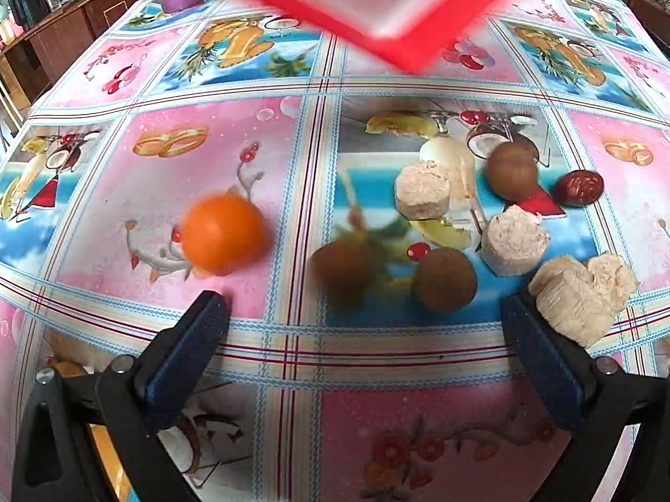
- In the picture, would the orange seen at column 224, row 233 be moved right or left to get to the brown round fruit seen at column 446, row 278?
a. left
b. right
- b
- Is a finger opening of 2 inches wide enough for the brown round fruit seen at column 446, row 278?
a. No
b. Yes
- b
